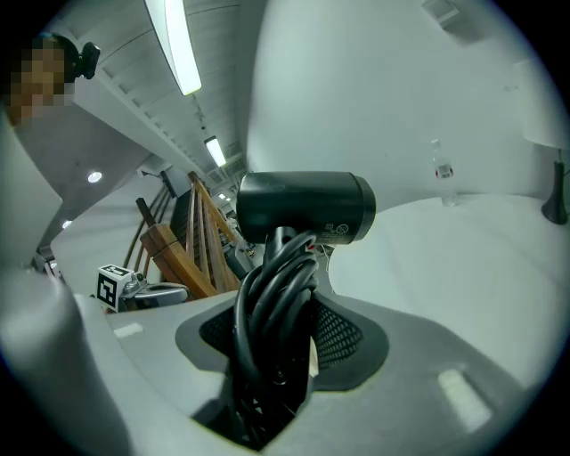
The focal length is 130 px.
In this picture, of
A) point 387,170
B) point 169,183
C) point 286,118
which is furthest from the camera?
point 169,183

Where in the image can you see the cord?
(272,329)

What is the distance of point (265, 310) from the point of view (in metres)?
0.077

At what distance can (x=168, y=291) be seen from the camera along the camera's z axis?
199 mm

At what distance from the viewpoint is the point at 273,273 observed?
8.8 cm

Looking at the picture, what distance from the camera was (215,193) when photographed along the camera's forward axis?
439.8 centimetres

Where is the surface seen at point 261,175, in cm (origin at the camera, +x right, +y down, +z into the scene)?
(-1.9, -4.6, 11.8)

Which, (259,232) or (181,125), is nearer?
(259,232)

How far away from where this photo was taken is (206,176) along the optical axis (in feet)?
10.485

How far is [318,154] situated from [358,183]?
0.979 metres

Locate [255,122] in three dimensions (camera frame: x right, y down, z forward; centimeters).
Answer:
(-34.8, -135.1, 149.5)

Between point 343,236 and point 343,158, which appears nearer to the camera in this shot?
point 343,236

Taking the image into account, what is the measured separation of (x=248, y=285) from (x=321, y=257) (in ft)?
5.965

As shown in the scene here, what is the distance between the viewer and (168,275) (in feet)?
2.197

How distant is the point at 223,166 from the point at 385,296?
401.1 centimetres

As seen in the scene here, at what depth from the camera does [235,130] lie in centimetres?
229.8

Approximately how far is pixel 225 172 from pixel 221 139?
5.078ft

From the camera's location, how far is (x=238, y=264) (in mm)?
2093
